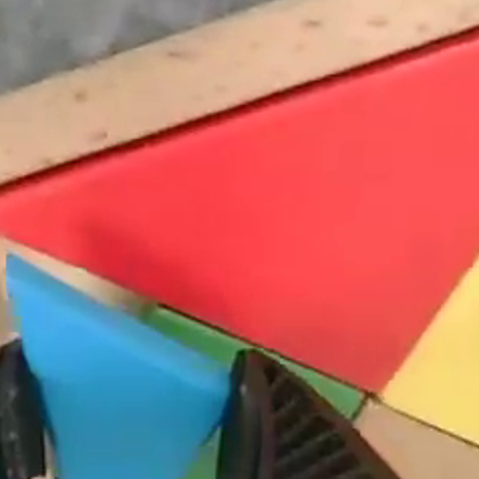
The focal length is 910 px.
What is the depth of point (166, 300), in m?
0.131
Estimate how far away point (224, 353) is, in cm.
13.3
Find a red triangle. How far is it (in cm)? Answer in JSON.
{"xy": [308, 220], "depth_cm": 12.7}
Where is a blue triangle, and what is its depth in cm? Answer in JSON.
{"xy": [133, 401], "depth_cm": 11.6}
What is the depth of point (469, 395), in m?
0.138
